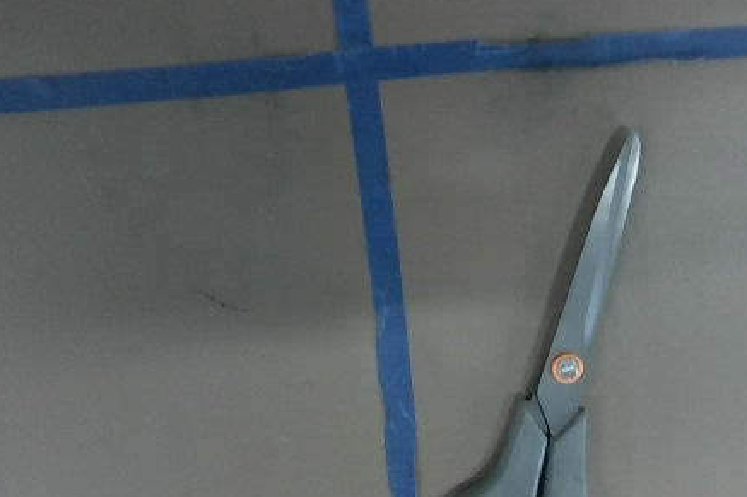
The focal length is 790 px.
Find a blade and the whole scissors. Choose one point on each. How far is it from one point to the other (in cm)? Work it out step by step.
Blade: at (563, 385), depth ~ 27.2 cm
Whole scissors: at (532, 491), depth ~ 27.1 cm
Difference across the image ~ 3.8 cm
Depth difference = 27.2 - 27.1 = 0.1 cm
Distance = sqrt(difference across the image**2 + depth difference**2) = sqrt(3.8**2 + 0.1**2) = 3.8 cm
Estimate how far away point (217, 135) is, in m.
0.243
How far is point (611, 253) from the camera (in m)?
0.263
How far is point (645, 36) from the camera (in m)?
0.252
